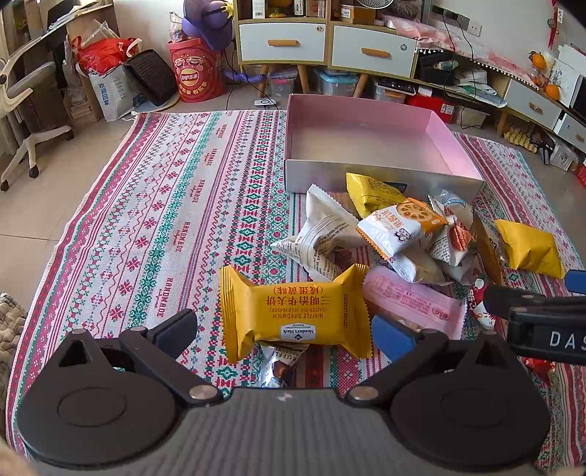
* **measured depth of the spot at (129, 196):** 31.3 centimeters.
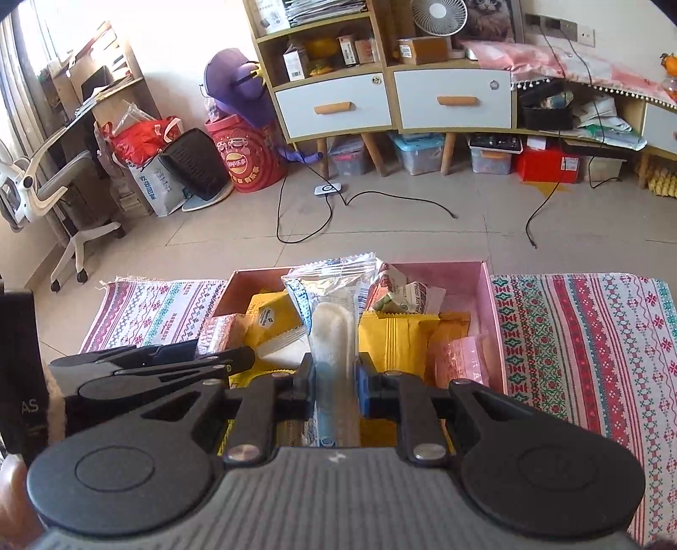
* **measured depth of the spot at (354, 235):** 92.3 centimeters.
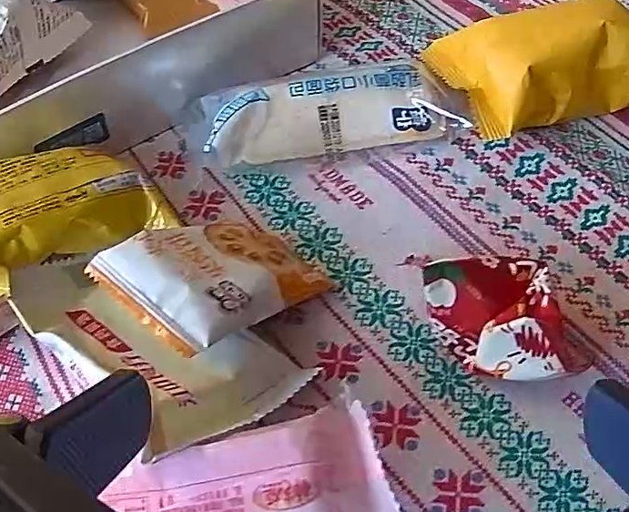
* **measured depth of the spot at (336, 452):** 16.6 centimeters.
